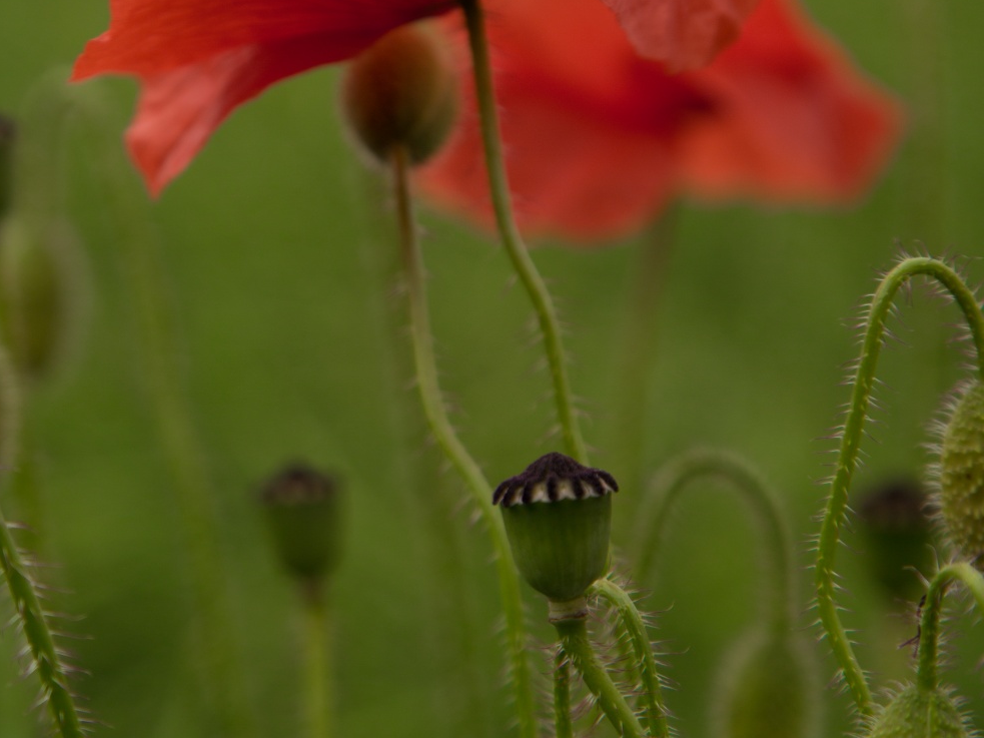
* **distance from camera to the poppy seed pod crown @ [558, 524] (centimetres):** 22
